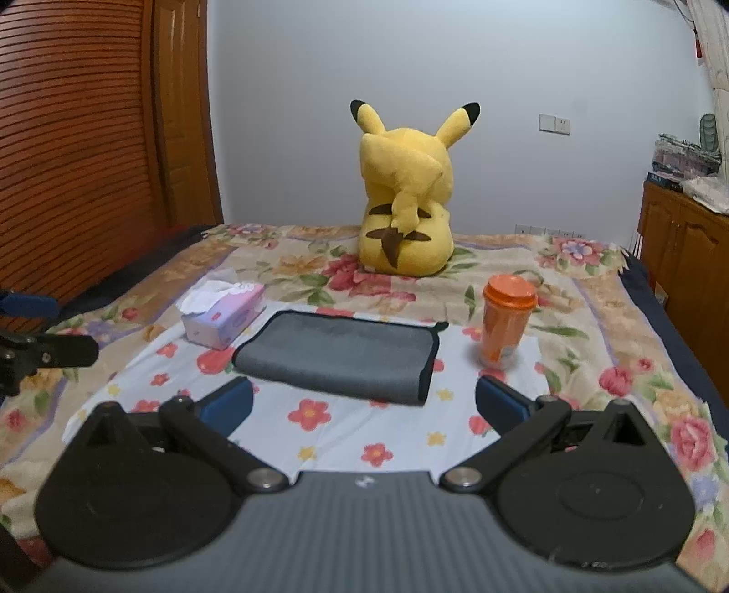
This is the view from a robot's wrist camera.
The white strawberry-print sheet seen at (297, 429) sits 40.2 centimeters from the camera.
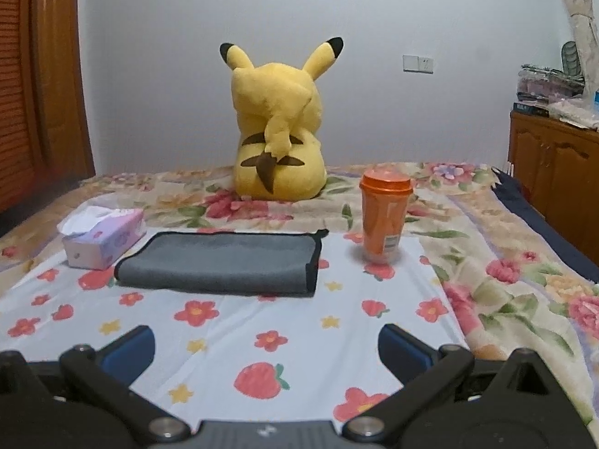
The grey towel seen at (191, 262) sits 50.7 centimeters from the camera.
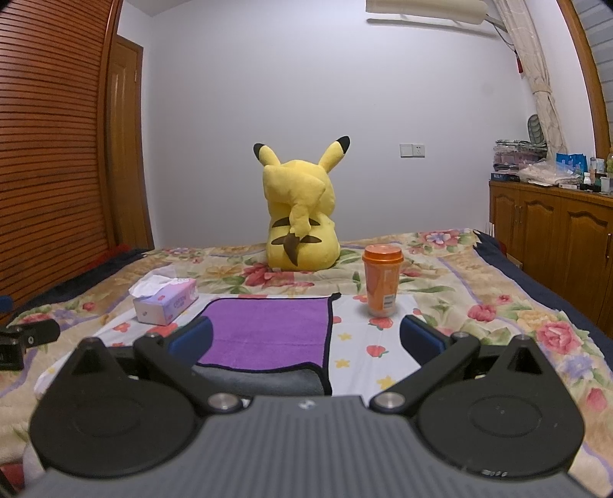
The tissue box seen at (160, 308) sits 53.2 centimeters from the camera.
